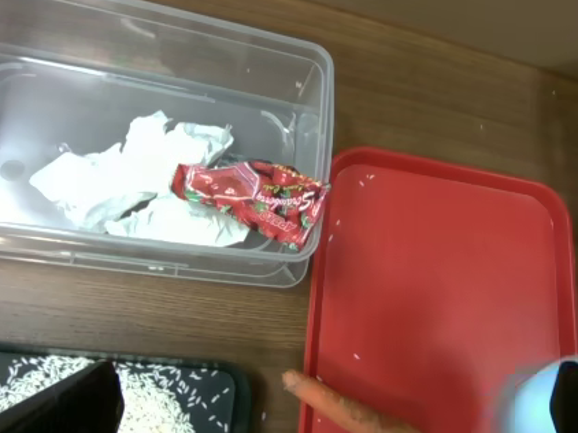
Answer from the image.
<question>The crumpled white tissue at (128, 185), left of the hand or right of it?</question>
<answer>left</answer>
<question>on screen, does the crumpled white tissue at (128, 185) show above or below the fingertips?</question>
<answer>above</answer>
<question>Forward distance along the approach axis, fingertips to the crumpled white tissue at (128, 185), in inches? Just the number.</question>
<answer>10.7</answer>
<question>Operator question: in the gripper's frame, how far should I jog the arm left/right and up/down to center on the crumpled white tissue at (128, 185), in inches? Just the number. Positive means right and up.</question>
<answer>[-6.9, -2.3]</answer>
